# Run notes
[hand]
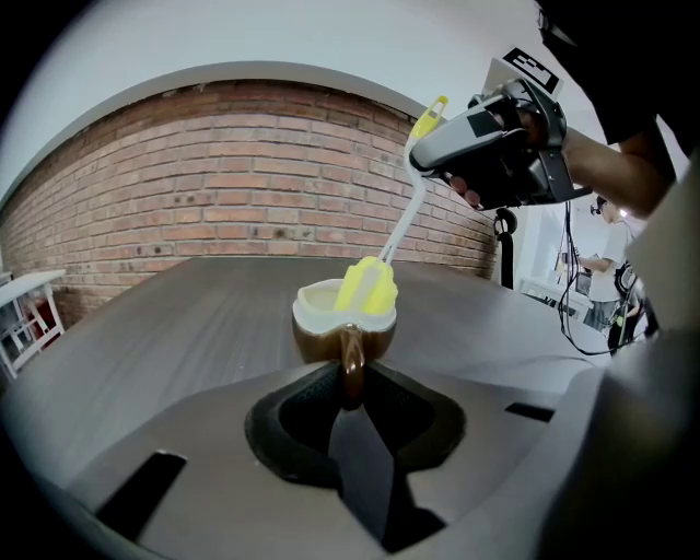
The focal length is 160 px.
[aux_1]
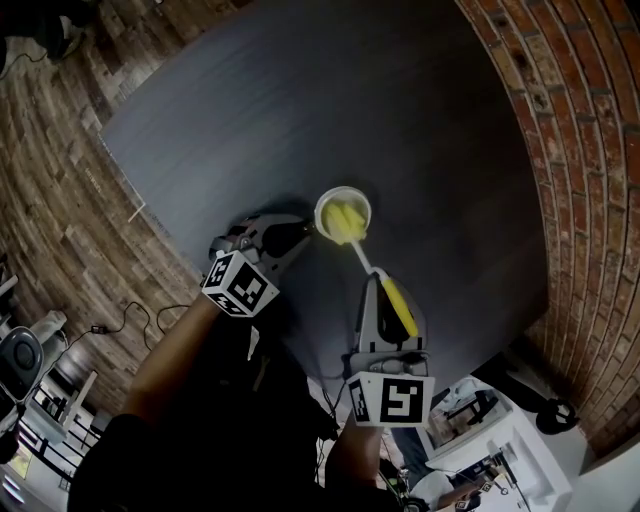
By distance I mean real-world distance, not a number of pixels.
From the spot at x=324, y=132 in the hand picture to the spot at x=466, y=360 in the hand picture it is 765 mm.
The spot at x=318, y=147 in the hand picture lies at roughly 506 mm from the camera.
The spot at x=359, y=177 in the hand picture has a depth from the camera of 590 mm.
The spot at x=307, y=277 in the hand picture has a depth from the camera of 402 mm.
